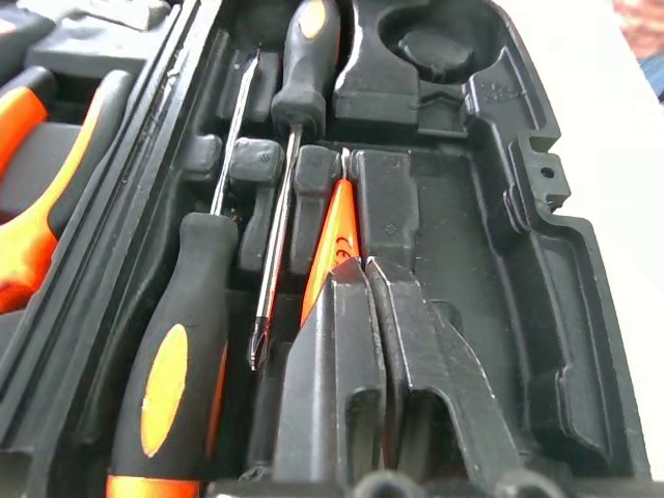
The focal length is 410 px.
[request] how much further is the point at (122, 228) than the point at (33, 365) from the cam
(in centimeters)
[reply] 2.1 centimeters.
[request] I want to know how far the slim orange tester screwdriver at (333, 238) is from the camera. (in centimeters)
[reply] 12.8 centimeters.
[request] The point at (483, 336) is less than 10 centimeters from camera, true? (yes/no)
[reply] No.
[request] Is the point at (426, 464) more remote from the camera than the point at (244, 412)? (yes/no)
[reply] No.
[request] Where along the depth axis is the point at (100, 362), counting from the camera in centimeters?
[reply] 10.4 centimeters.
